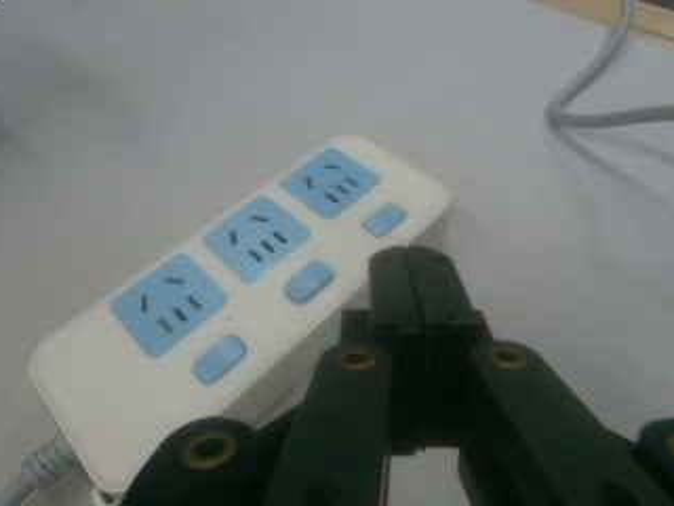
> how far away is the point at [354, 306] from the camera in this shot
17.7 centimeters
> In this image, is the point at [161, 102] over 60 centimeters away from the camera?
no
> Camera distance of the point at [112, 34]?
36.3 centimeters
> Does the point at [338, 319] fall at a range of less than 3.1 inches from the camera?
no
